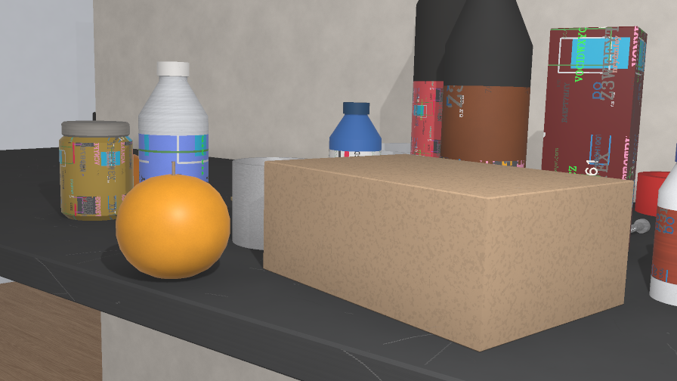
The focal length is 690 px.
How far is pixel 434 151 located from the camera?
2.235ft

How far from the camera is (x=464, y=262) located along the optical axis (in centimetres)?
38.7

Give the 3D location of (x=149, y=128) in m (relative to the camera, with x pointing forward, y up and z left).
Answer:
(0.631, 0.057, 0.173)

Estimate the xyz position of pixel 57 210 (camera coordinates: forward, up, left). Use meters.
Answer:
(0.792, -0.023, 0.324)

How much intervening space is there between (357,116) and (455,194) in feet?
1.277

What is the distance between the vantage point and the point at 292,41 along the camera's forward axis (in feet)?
4.293

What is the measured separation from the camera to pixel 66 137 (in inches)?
28.77

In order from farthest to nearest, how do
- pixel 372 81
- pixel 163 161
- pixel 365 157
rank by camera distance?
pixel 372 81 > pixel 163 161 > pixel 365 157

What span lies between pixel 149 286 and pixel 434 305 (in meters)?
0.212

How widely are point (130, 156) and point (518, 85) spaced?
421mm

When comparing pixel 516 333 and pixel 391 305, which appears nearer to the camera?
pixel 516 333

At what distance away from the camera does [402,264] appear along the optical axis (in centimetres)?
42.6

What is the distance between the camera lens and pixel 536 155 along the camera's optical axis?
1043 millimetres

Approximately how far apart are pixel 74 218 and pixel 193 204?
306mm

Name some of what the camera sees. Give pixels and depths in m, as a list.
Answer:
- bolt [641, 226]: 0.730 m
- box [450, 241]: 0.393 m
- jar [94, 168]: 0.723 m

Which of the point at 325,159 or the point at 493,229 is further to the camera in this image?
the point at 325,159

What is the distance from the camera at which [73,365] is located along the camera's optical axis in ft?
6.566

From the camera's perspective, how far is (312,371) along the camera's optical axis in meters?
0.403
